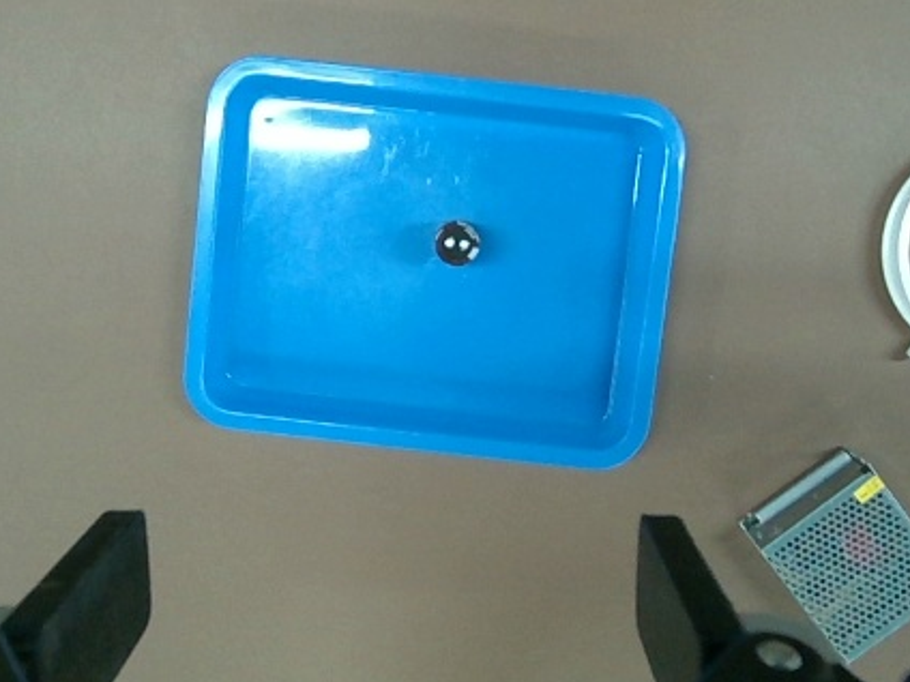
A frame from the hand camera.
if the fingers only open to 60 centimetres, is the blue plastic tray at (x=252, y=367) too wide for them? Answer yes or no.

No.

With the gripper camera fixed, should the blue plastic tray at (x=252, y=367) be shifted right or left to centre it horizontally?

Right.

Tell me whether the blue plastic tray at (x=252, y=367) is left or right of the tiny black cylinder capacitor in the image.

Left.

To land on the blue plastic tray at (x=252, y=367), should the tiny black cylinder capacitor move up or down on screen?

Down.

